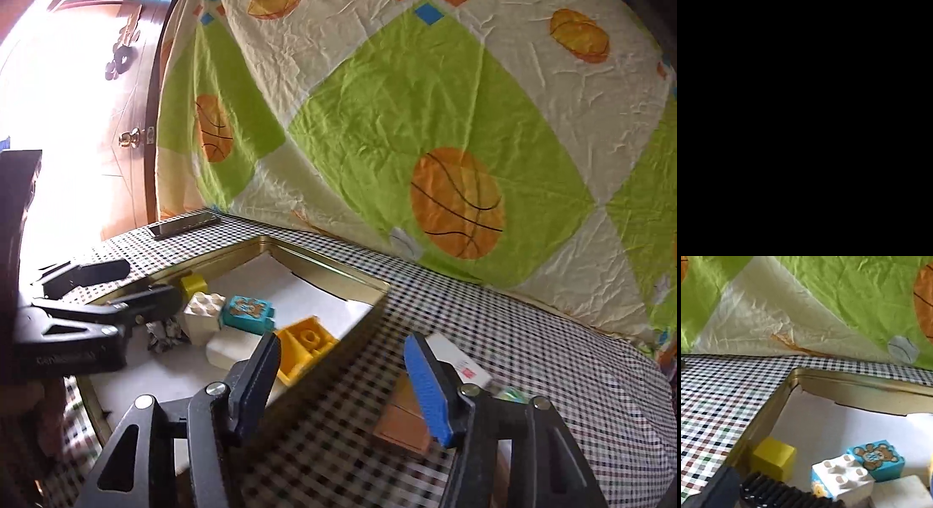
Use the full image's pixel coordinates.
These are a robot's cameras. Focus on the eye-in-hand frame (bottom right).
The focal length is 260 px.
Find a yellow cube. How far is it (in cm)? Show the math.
Pixel: (773, 458)
Opposite edges: (752, 451), (793, 465)
Apparent size = sqrt((793 - 752)^2 + (465 - 451)^2) = 43 px
Physical size: about 3.3 cm
Depth = focal length * physical size / apparent size = 260 * 3.3 / 43 = 20.0 cm
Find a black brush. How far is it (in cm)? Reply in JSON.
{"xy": [795, 503], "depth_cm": 13.8}
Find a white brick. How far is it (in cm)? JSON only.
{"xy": [842, 480], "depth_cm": 16.1}
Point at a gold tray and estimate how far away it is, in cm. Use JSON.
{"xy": [875, 384], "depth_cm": 30.2}
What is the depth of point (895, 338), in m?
0.422
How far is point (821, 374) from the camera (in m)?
0.310
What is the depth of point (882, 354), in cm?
45.2
